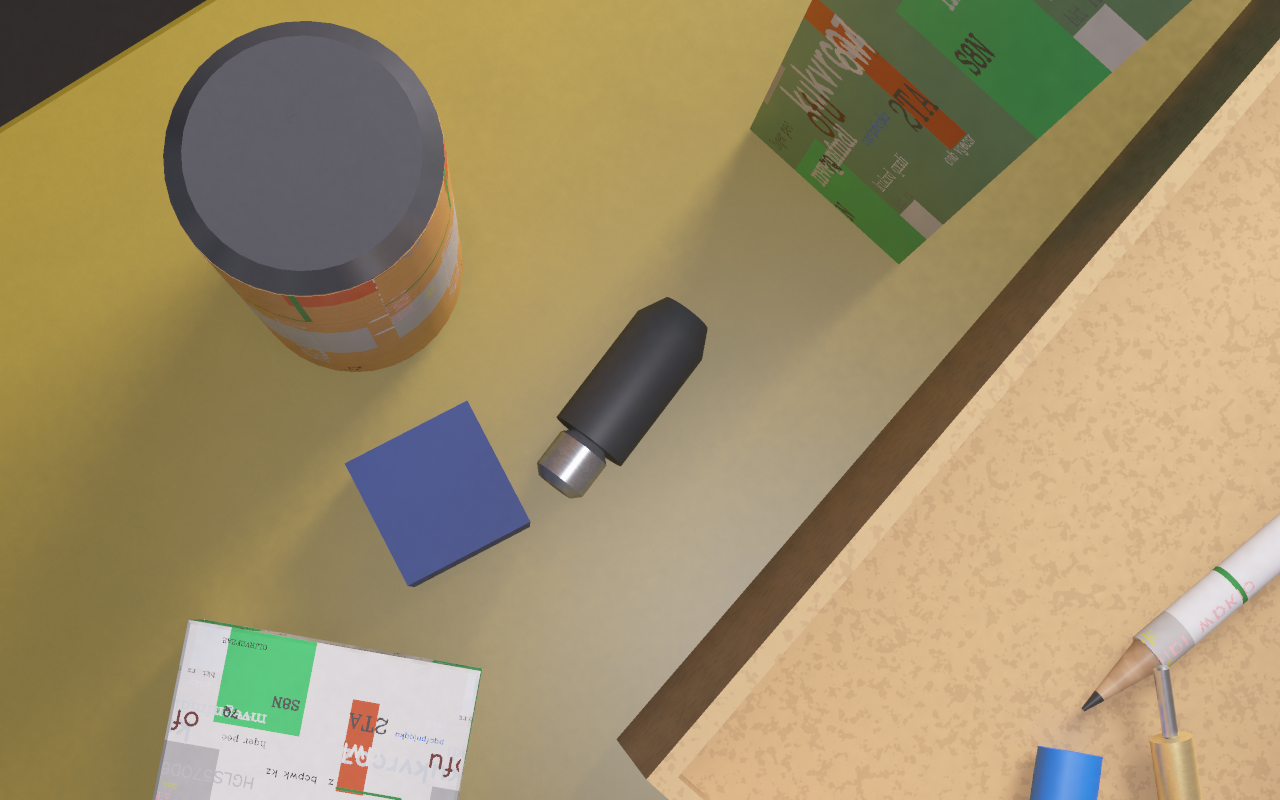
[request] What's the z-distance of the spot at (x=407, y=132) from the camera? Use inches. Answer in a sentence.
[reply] In camera coordinates, the spot at (x=407, y=132) has a depth of 15.2 inches.
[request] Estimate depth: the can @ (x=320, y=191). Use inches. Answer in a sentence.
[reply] Seen from the camera, the can @ (x=320, y=191) lies at a depth of 15.1 inches.
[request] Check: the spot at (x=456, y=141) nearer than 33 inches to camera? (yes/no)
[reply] yes
